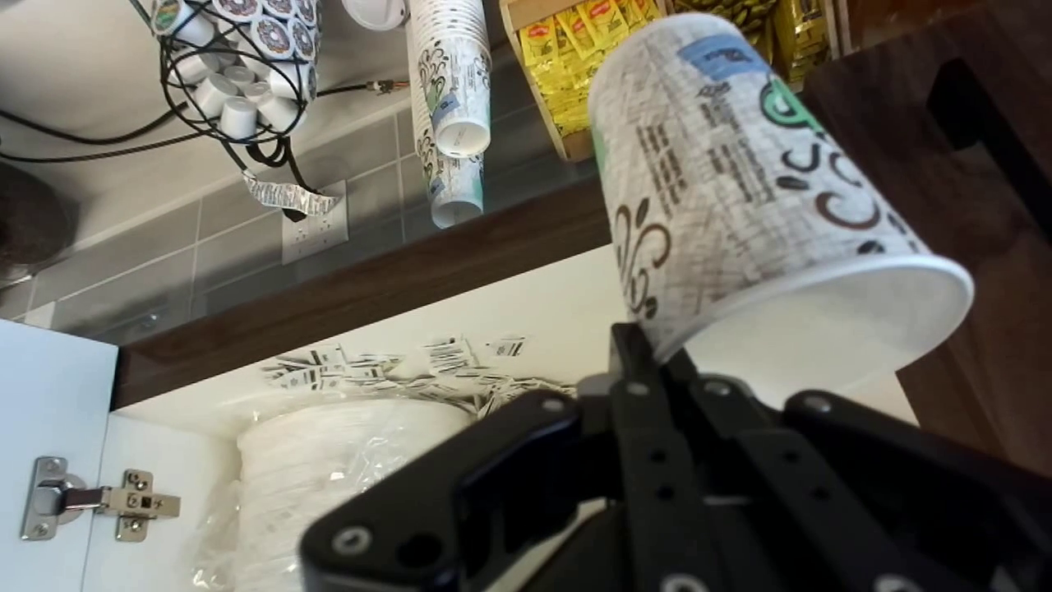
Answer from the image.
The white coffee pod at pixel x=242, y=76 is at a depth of 28.6 inches.
